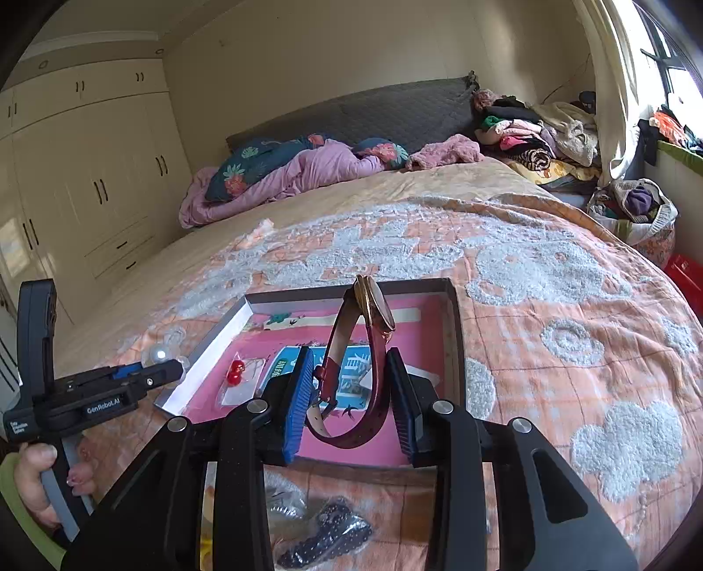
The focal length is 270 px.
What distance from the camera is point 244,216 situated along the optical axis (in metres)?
1.364

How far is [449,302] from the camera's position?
0.984 ft

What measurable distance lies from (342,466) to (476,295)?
26.2 cm

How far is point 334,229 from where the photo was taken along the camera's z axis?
687 mm

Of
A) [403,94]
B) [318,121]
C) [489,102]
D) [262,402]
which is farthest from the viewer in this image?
[318,121]

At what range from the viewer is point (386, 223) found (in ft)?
2.098

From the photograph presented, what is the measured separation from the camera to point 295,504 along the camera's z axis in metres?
0.152

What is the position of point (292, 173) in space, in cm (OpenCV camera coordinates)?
(-32.5, -65.8, 142.5)

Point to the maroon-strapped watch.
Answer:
(365, 352)

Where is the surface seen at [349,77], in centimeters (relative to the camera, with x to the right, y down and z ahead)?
(0.1, -170.6, 168.8)

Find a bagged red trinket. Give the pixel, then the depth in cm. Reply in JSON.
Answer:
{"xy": [238, 371], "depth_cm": 27.1}

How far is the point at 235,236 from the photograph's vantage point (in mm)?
996

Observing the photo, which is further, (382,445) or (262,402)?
(382,445)

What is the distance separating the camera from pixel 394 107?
162.9cm

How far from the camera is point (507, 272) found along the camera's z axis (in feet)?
1.133

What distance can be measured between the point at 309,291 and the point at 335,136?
1.846 m

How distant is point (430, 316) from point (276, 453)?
274 mm

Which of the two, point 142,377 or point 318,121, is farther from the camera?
point 318,121

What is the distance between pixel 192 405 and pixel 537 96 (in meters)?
2.595
